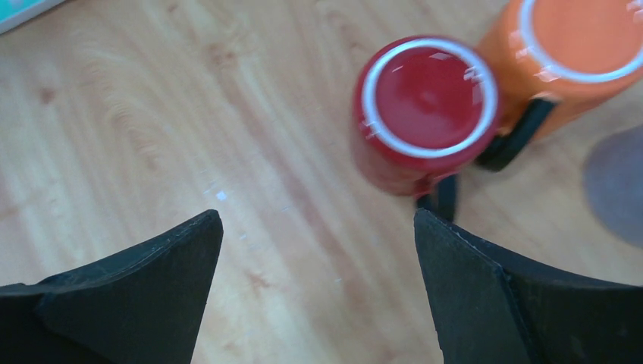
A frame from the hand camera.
If the gripper closed right now aiming at the black handle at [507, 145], on which side of the black handle, from the camera's view, would the gripper close, right or left?
left
Viewing this photo upside down, on which side of the orange mug at [561, 47] does the red mug at [425, 102] appear: left or right?
right
A horizontal scan of the image sees the orange mug at [561, 47] before the red mug at [425, 102]. At which edge, right or left, does the scan finish?
left
Would a rule saying the gripper must be to the left of the black handle, in the camera's view, be satisfied?
yes
